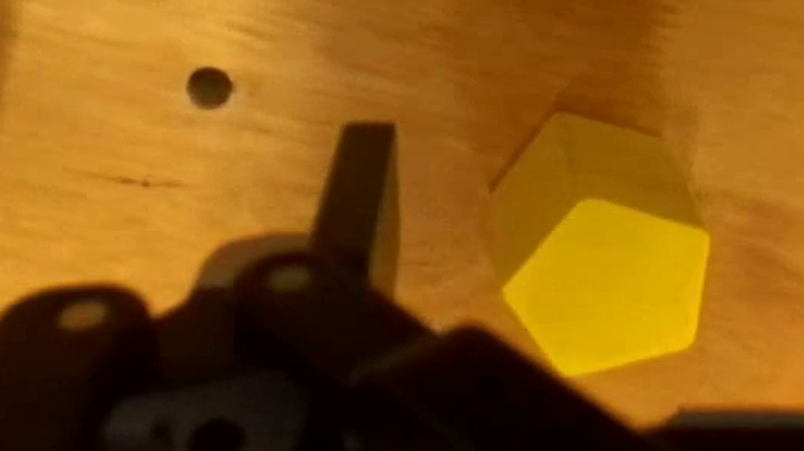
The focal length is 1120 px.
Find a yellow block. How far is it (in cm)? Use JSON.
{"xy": [609, 288], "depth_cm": 20.2}
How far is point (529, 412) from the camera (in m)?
0.087
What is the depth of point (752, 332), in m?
0.261
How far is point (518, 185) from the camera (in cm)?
22.9
